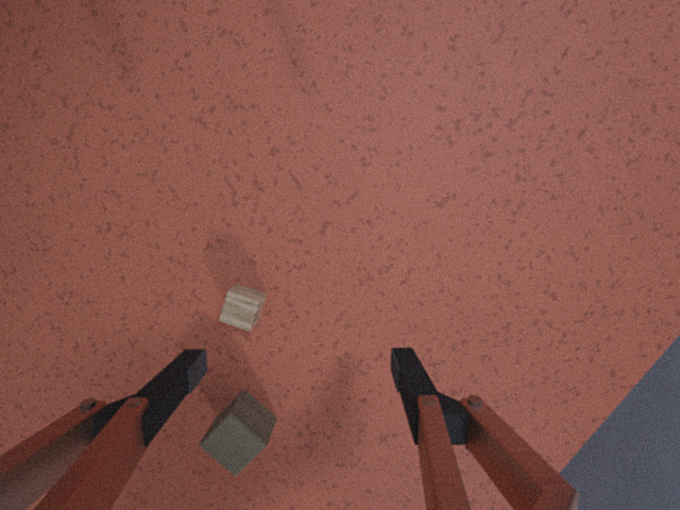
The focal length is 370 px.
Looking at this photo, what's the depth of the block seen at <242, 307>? 23 cm
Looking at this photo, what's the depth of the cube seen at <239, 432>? 23 cm
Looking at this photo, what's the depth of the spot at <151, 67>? 23 cm
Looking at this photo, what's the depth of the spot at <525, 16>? 21 cm
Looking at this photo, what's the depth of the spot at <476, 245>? 23 cm
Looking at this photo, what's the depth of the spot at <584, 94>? 22 cm
